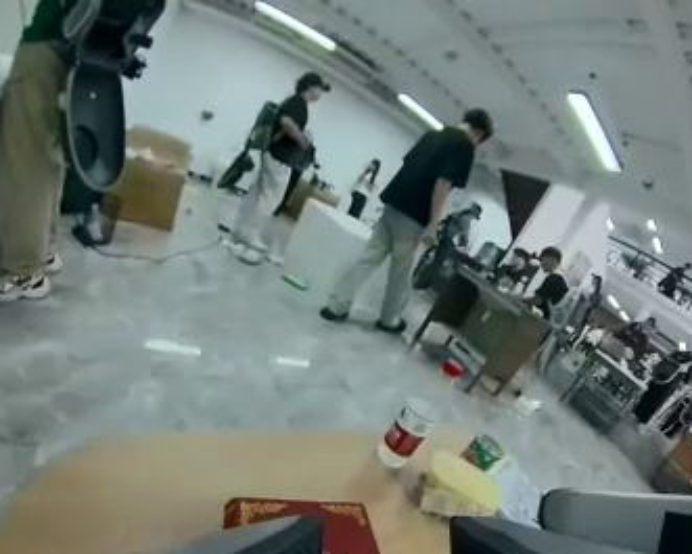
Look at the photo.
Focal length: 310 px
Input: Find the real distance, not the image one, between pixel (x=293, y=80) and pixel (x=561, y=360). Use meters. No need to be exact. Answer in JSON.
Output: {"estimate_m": 5.9}
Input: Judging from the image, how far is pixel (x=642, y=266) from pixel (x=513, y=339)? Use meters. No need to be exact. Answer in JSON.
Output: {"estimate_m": 4.4}
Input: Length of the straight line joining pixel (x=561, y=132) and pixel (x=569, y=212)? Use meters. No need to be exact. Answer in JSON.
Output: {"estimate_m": 1.3}
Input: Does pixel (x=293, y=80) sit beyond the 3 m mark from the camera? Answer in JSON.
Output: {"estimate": true}
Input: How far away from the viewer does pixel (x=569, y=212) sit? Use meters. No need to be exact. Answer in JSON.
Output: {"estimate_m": 4.2}
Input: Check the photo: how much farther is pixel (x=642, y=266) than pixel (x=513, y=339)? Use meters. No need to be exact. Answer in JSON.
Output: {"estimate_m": 2.1}
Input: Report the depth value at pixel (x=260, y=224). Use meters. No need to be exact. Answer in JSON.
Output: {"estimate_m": 3.0}
